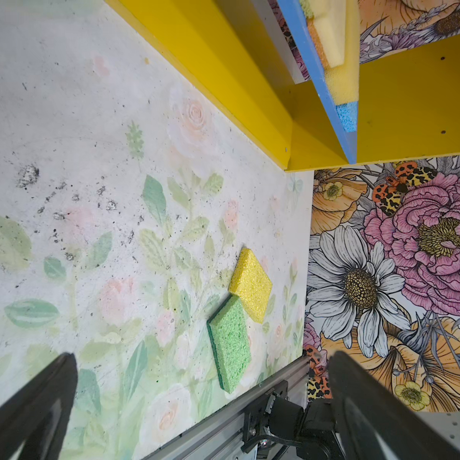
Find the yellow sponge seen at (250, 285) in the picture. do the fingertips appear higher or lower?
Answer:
The fingertips are lower in the picture.
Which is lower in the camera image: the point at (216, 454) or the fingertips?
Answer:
In the camera image, the point at (216, 454) appears lower than the fingertips.
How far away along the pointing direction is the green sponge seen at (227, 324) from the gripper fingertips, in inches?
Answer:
8.3 inches from the fingertips.
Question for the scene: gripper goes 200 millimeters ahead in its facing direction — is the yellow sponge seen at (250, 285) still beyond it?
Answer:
yes
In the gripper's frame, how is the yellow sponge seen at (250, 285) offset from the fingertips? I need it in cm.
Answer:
It's 8.1 centimeters right, 19.5 centimeters down and 28.1 centimeters forward in the gripper's frame.
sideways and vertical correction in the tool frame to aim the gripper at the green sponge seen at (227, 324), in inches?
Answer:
To line the gripper up with the green sponge seen at (227, 324) in its own frame, it should move 1.4 inches right and 8.1 inches down.
